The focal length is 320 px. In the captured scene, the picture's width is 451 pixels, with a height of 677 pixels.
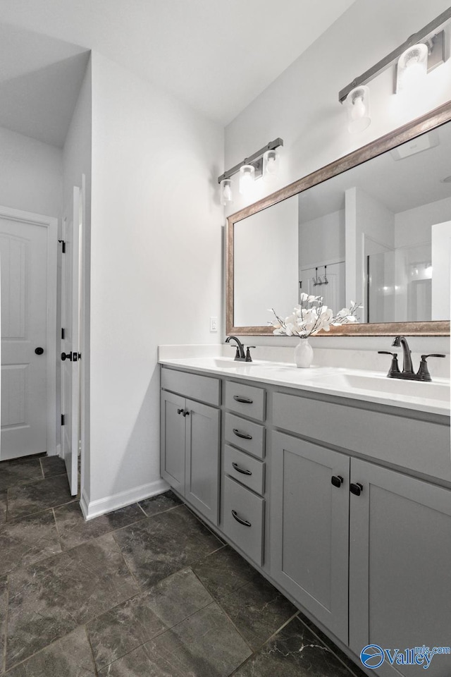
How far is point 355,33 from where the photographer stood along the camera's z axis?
1546mm

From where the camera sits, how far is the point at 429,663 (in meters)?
0.79

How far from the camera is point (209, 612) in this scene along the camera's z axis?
3.93 feet

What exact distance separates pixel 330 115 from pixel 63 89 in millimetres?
1752

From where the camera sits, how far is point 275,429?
1.24m

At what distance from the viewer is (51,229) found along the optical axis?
9.04 ft

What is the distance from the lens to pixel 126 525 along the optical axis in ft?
5.73

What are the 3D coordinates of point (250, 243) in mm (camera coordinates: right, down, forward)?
(178, -673, 2250)

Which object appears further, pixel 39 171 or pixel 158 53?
pixel 39 171

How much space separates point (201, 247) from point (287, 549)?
1.88 metres

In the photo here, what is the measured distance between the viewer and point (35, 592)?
1.29 m

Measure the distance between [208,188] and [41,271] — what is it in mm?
1599

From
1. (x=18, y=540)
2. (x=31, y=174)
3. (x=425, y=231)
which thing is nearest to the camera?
(x=425, y=231)

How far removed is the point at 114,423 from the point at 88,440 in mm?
168

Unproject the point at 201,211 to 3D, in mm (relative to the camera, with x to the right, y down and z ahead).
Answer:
(-172, -922, 2309)

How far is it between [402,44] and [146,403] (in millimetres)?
2216

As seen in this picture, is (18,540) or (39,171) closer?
(18,540)

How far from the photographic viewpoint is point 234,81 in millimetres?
2027

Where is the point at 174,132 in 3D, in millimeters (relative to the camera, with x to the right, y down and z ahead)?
(-349, -1408, 2164)

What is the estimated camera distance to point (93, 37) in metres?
1.72

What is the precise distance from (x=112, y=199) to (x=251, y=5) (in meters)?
1.19

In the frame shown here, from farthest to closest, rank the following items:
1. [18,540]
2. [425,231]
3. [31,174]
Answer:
[31,174] > [18,540] > [425,231]

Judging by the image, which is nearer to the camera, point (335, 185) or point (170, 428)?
point (335, 185)
